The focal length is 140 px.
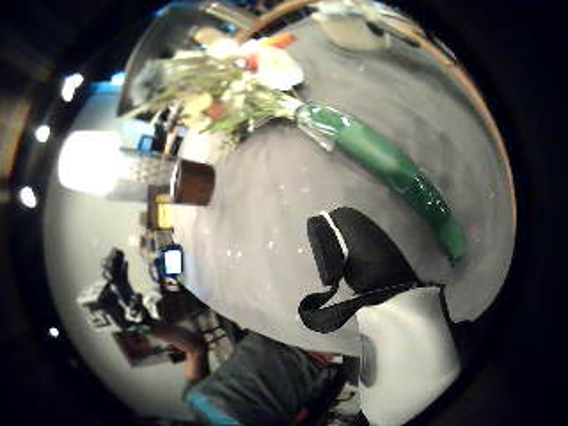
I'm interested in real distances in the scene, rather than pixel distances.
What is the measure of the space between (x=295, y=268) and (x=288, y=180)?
0.402 feet

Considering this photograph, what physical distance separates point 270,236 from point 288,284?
7.6cm

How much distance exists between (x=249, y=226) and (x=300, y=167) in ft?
0.428

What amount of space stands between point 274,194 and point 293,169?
4.6cm

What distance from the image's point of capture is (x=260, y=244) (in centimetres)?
22.3

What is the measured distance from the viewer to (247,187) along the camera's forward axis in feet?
0.788

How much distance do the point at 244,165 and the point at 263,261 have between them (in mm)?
180

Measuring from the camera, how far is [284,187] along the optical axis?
0.189 meters

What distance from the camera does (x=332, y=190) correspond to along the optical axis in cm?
14.6

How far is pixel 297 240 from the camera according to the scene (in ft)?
0.585

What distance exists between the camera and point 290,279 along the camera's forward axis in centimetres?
18.5

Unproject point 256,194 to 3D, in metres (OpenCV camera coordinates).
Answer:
(-0.030, -0.047, 0.226)

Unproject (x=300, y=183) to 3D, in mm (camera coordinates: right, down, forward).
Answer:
(34, -51, 173)

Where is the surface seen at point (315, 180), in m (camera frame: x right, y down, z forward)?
(0.050, -0.052, 0.160)

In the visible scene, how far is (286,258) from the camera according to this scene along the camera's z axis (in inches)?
7.44

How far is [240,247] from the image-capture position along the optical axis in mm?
257

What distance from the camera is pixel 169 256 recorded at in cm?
50.8

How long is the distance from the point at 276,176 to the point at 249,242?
4.79 inches
